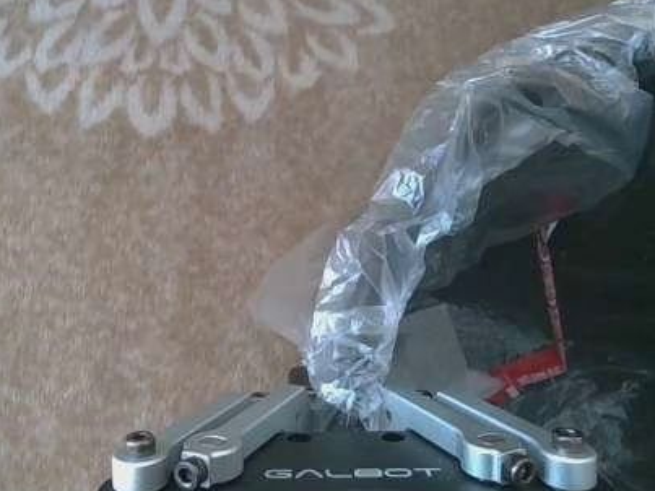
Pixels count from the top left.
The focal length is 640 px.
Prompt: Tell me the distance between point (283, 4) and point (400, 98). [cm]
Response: 13.7 cm

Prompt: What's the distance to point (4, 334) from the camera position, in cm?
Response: 43.7 cm

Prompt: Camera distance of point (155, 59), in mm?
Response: 528 mm

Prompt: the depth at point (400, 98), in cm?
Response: 55.1 cm

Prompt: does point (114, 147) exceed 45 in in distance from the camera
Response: no

